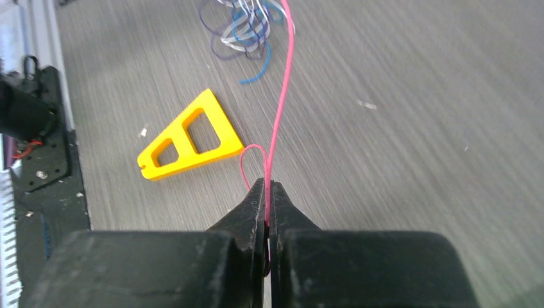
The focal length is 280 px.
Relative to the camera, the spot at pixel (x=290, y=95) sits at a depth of 13.8 in.
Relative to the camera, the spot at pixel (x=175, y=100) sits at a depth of 15.1 in.
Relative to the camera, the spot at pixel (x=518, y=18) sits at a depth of 12.8 in.
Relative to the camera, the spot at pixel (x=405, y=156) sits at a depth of 11.9 in.
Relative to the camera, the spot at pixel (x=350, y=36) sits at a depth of 14.2 in.
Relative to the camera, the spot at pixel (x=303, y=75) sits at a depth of 14.0 in.
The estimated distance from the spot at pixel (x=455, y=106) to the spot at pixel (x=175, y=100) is 13.7 in.
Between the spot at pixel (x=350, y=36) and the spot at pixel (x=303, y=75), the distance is 3.2 in.
